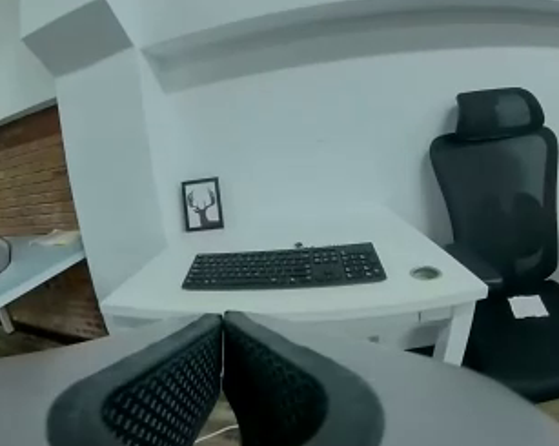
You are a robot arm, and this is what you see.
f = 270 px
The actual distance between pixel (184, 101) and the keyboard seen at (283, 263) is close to 74.7 centimeters.
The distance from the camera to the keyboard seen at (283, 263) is 65.2 centimeters.
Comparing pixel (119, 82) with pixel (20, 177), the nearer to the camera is pixel (119, 82).
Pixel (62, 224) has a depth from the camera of 113.8 centimeters.
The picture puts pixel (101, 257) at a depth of 96.8 centimeters.
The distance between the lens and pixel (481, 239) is 91.7 centimeters.
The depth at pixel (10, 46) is 76.3 centimeters.
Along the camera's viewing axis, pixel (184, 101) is 96.0 centimeters out.
